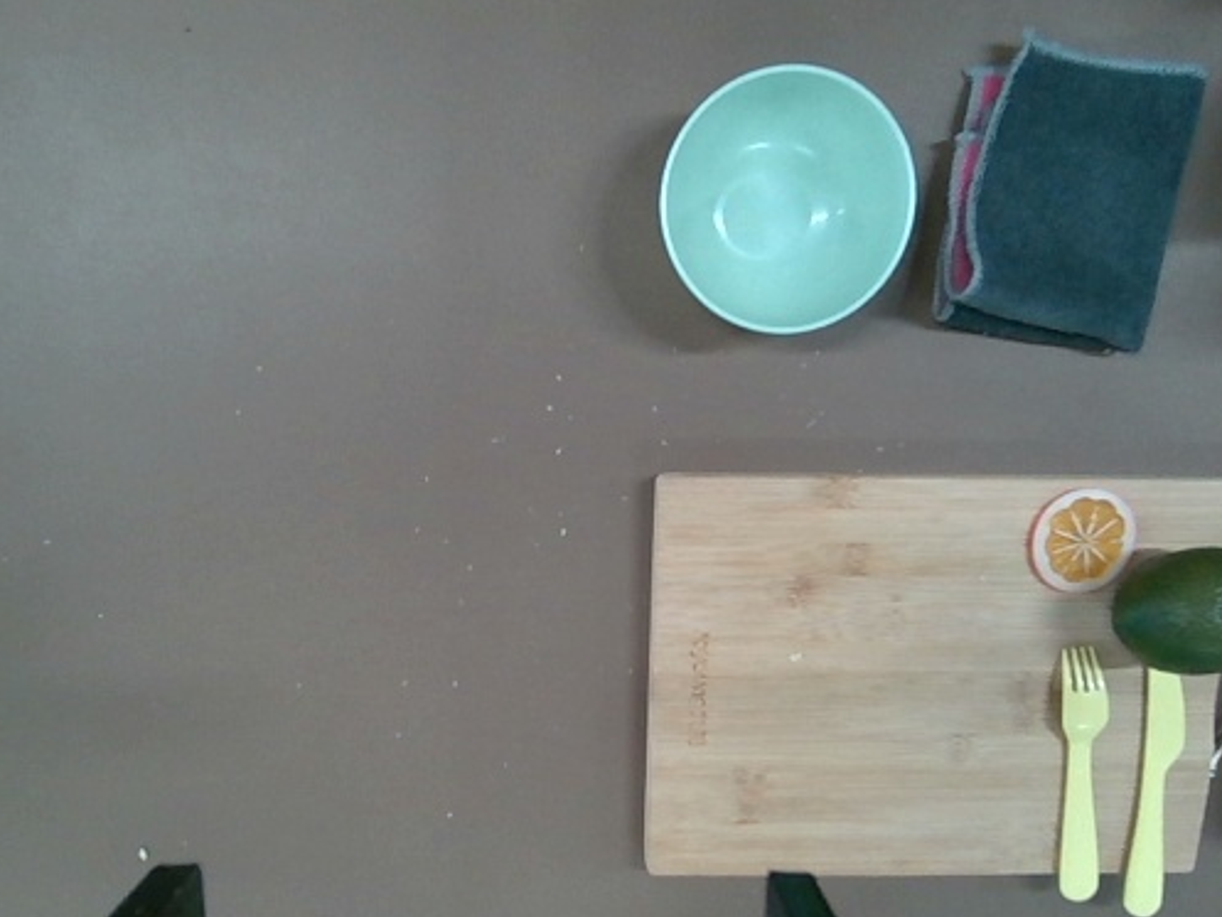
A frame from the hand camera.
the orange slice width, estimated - 0.056 m
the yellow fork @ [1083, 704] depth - 0.526 m
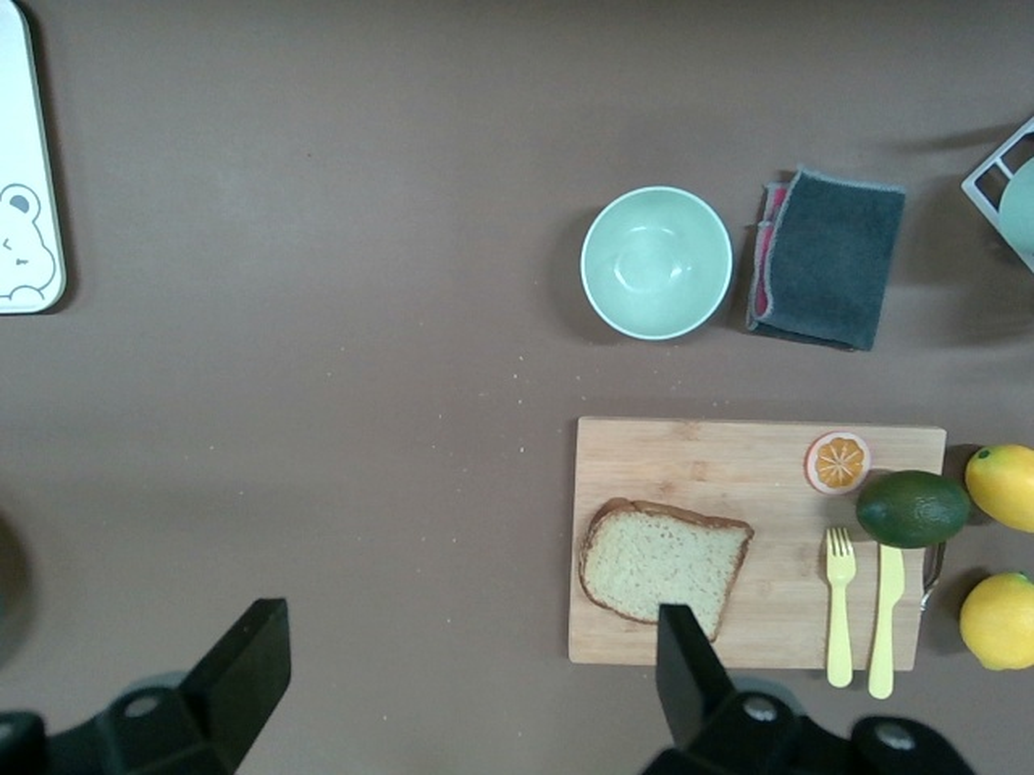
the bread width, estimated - 0.140 m
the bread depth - 0.555 m
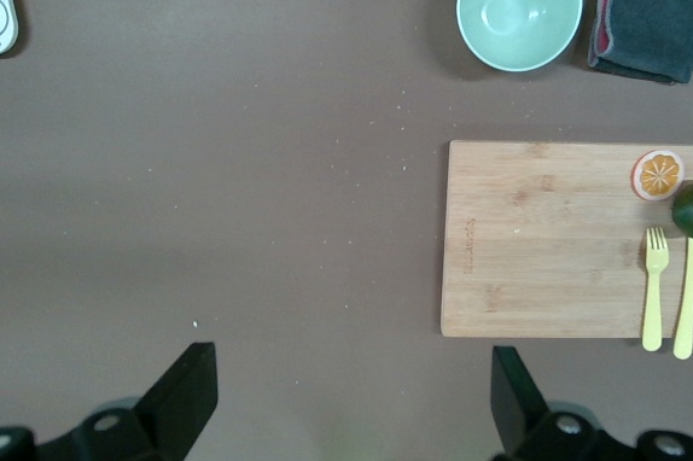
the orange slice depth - 0.512 m
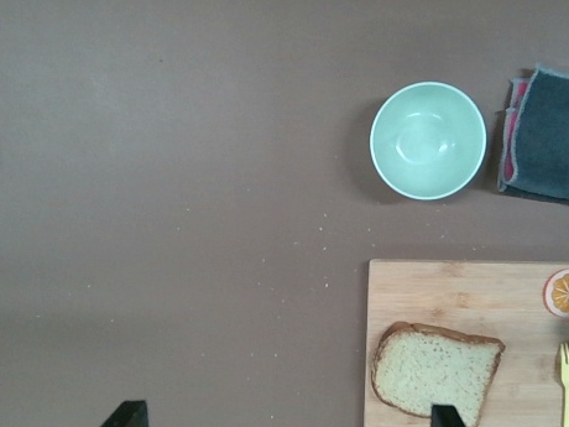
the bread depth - 0.554 m
